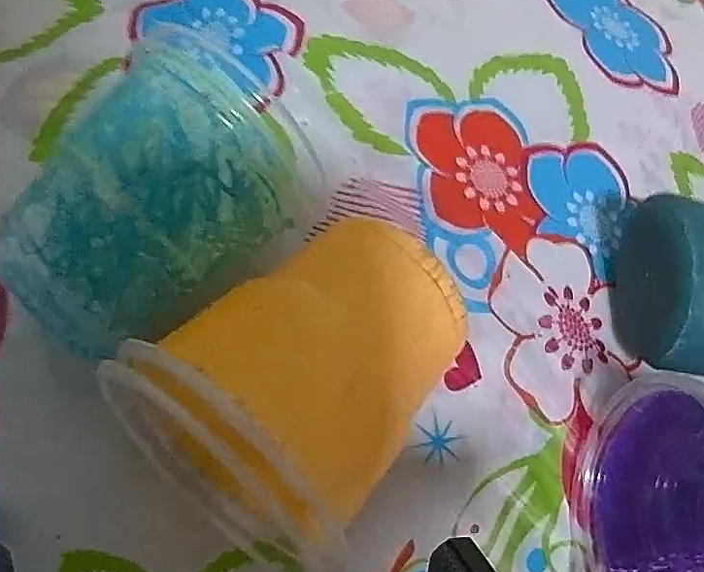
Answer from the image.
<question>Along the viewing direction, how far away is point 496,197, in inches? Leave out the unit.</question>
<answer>9.1</answer>
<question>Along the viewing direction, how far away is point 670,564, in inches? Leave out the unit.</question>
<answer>6.2</answer>
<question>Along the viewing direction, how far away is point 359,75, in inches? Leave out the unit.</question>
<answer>9.6</answer>
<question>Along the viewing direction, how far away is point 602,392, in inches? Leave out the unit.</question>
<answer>8.2</answer>
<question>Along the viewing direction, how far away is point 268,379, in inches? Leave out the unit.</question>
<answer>4.7</answer>
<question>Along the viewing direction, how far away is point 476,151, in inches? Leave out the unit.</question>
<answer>9.4</answer>
